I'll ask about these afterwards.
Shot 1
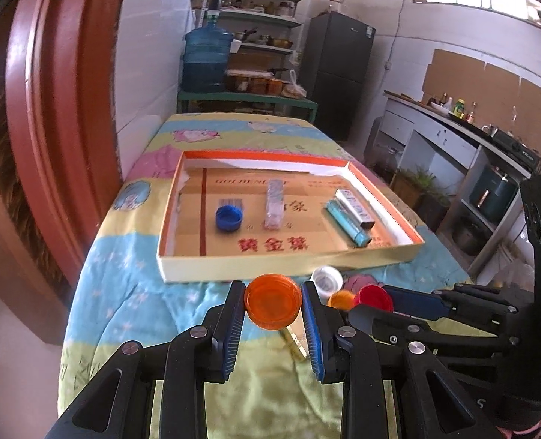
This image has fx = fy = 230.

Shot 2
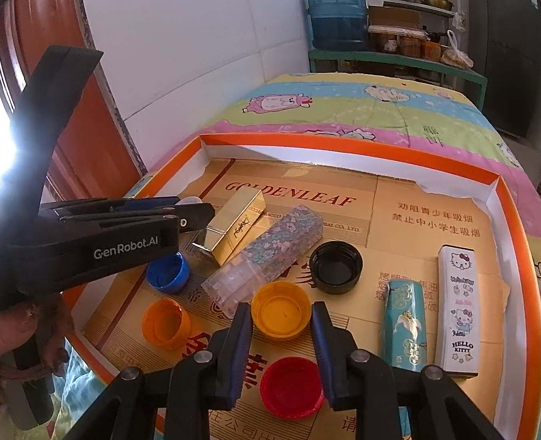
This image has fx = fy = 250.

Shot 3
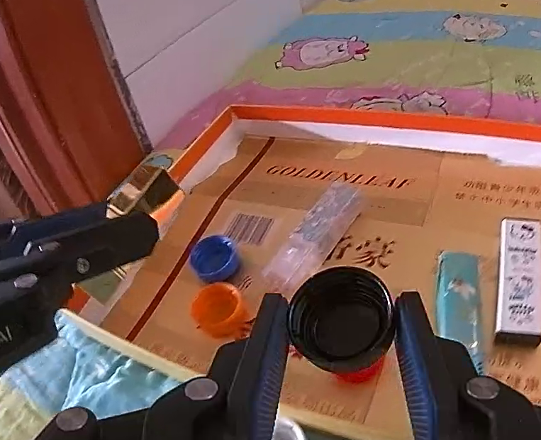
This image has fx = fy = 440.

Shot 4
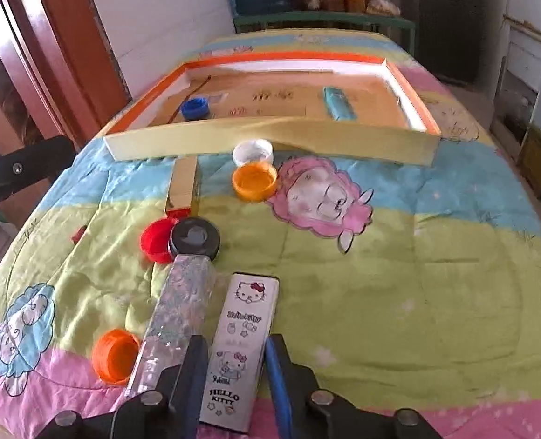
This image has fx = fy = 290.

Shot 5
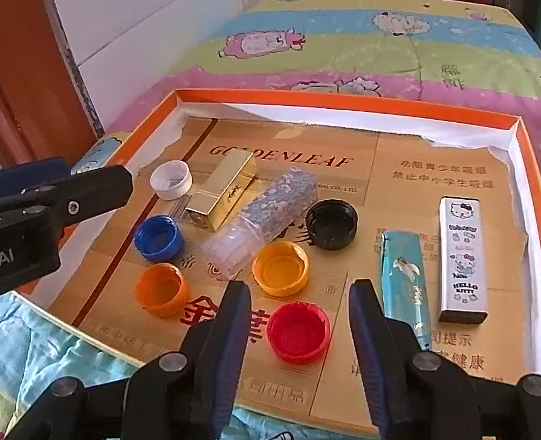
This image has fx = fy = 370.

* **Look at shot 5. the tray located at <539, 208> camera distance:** 17.7 centimeters
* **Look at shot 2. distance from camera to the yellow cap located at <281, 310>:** 12.0 centimeters
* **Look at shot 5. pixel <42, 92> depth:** 28.8 centimeters
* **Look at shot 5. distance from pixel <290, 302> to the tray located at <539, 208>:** 15.5 centimeters
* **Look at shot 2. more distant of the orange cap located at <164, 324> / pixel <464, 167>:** Pixel <464, 167>
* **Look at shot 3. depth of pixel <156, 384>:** 23.3 centimeters
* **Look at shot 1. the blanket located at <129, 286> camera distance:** 17.6 centimeters
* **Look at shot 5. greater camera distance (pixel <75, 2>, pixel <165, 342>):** Pixel <75, 2>
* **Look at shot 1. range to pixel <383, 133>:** 154.6 centimeters
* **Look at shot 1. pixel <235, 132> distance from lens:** 55.6 centimeters
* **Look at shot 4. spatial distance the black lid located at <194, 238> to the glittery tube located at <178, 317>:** 5.0 centimeters
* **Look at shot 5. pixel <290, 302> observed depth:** 18.4 centimeters
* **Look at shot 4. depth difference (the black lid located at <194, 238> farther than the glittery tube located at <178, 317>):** 3.6 centimeters
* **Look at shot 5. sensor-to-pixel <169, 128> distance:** 32.4 centimeters
